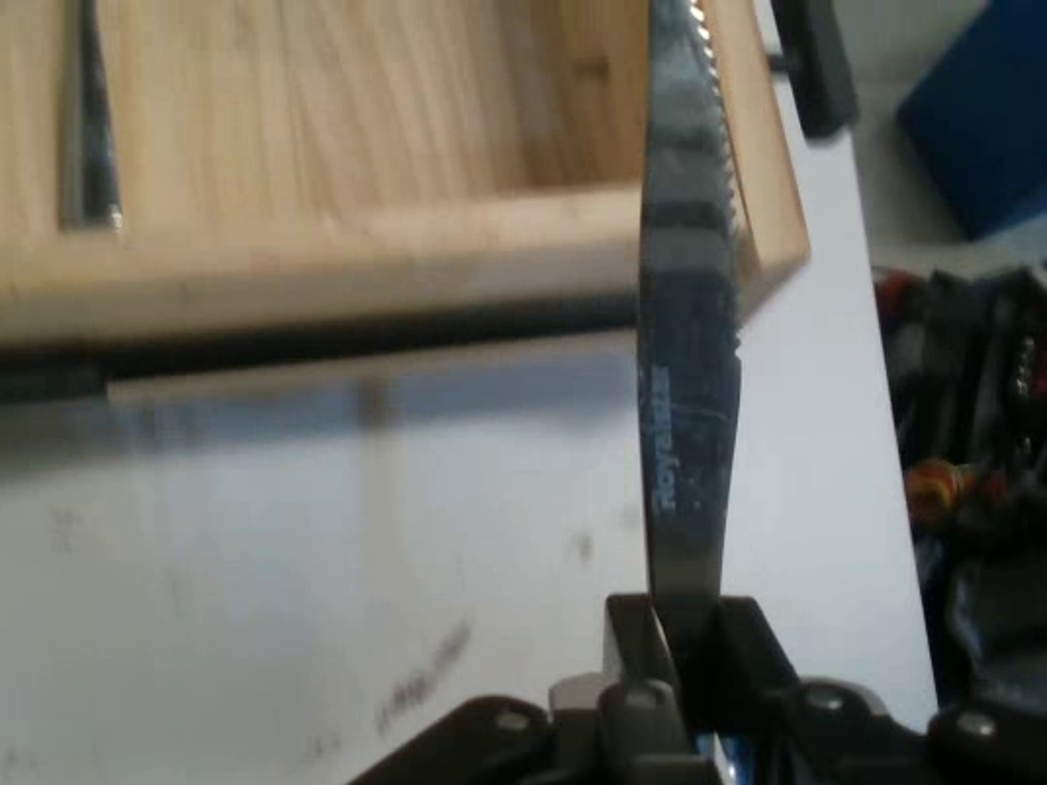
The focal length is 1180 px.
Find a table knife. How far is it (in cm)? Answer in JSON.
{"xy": [687, 390], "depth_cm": 17.8}
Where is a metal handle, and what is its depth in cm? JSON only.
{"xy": [89, 118], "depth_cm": 41.3}
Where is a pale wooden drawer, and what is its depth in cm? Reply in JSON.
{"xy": [331, 257], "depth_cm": 31.5}
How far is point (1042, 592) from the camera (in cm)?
68.7
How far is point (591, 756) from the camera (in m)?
0.138
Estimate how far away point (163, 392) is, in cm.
36.1
